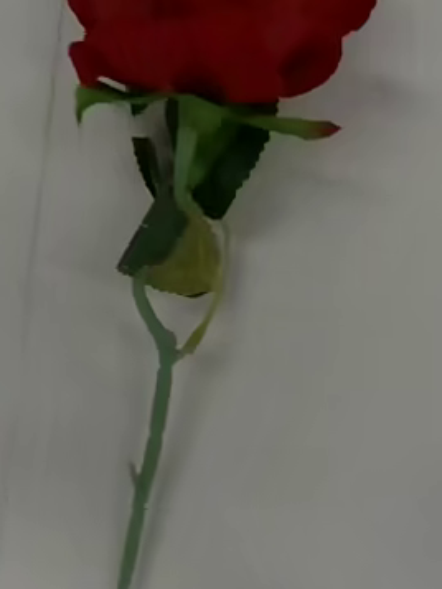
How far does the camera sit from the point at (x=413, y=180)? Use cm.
21.1cm

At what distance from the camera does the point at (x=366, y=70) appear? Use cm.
20.7cm

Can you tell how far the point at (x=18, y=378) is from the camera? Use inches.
10.1in

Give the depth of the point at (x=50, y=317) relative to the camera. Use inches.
9.8in

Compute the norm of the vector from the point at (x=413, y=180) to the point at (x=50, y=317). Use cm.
14.1cm

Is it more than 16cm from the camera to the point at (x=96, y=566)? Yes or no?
yes

